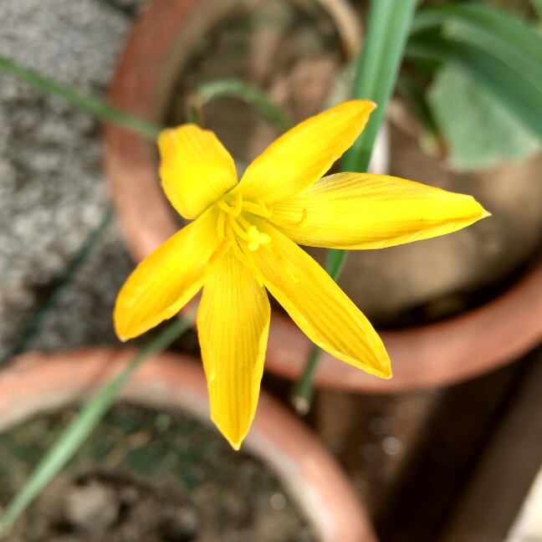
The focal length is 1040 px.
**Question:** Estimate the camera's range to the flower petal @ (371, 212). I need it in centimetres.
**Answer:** 15.7 cm

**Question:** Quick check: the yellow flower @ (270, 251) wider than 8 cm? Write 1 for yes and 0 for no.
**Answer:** 0

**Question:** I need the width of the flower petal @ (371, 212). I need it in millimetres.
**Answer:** 11 mm

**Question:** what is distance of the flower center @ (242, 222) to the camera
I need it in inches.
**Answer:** 6.5 in

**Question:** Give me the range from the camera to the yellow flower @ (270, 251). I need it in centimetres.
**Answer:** 16.4 cm

